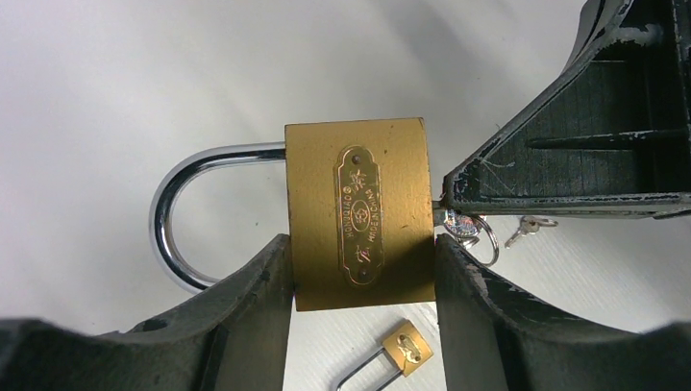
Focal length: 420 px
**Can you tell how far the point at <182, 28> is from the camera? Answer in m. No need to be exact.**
0.32 m

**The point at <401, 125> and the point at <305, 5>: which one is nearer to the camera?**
the point at <401, 125>

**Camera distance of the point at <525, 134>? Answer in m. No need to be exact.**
0.14 m

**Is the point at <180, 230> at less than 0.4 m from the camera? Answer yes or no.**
yes

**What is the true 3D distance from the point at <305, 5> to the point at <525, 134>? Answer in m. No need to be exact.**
0.25 m

